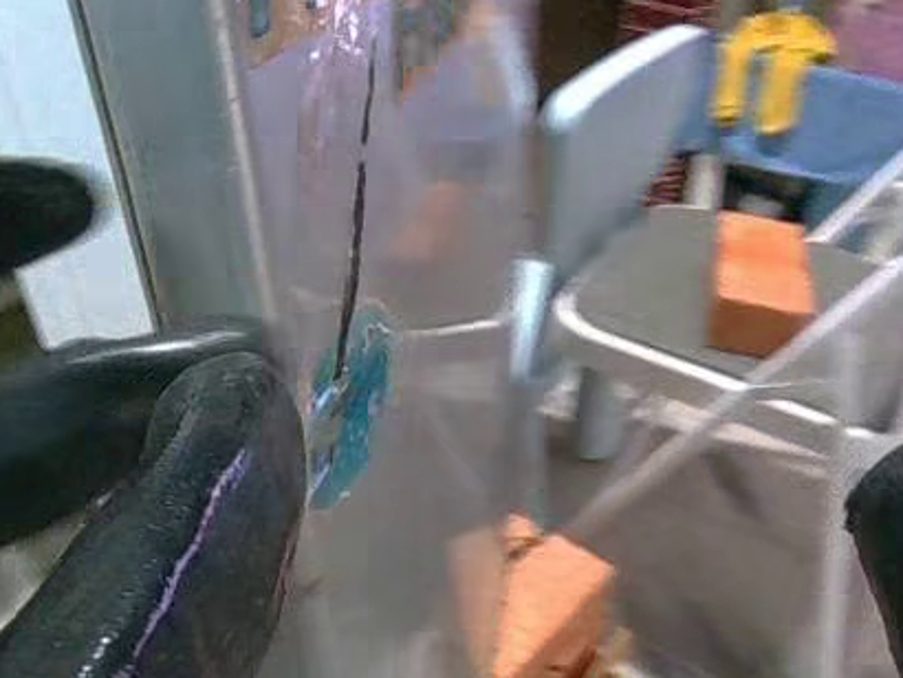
Q1. Width across the orange box near (x=760, y=304), please. Give it in meters.
A1. 0.097 m

Q2. What distance is the orange box near (x=760, y=304) from the camera at? Give it in meters.
A2. 0.858 m

